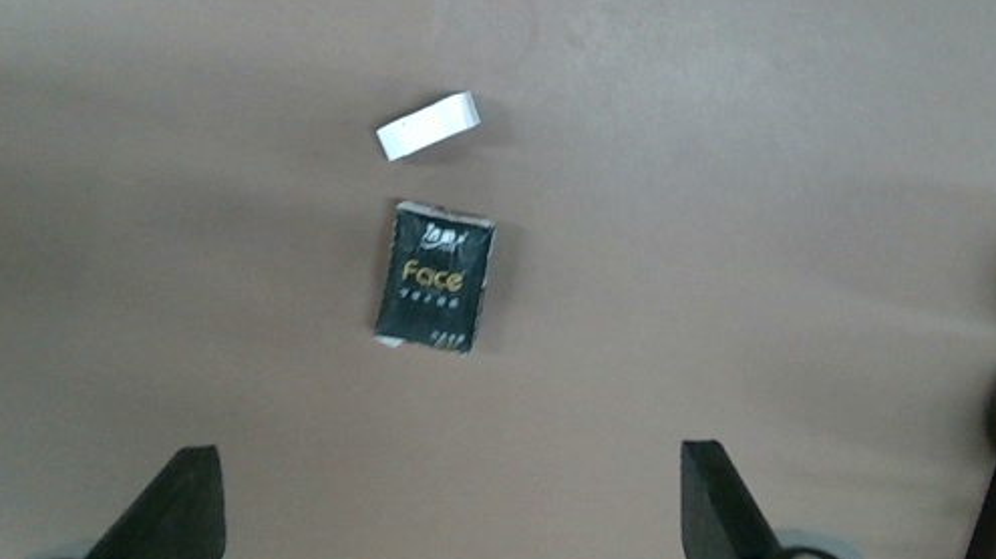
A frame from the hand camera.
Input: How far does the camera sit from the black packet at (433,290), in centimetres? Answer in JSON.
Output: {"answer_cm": 41.2}
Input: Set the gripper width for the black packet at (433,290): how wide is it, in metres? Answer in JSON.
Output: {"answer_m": 0.050}
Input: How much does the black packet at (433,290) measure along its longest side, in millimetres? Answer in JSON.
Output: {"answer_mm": 72}
